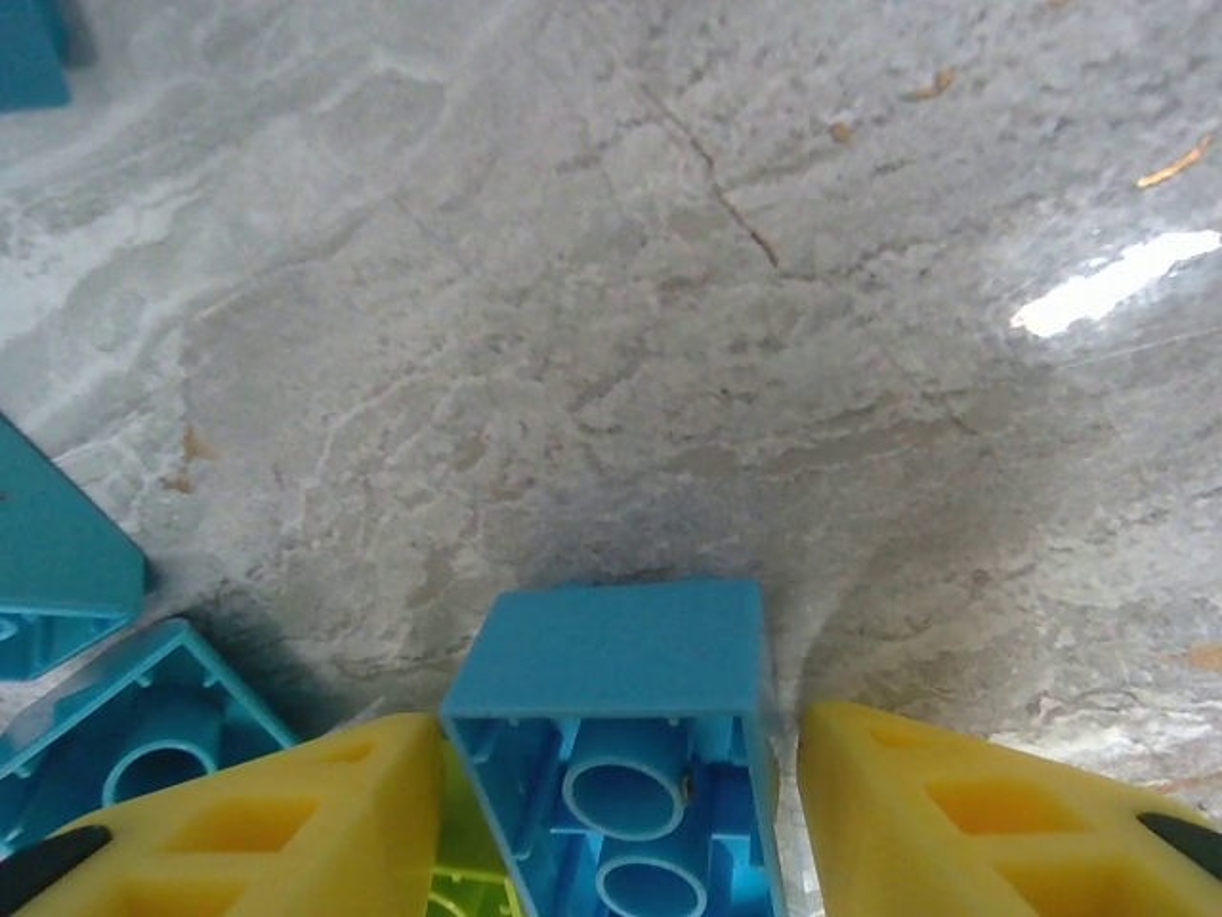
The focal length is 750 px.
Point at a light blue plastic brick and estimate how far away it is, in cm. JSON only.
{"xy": [608, 711], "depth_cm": 6.9}
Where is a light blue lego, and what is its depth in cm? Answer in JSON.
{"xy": [69, 568], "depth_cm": 9.8}
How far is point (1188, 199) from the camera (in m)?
0.062
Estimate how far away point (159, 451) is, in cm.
9.7
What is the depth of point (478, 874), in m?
0.091
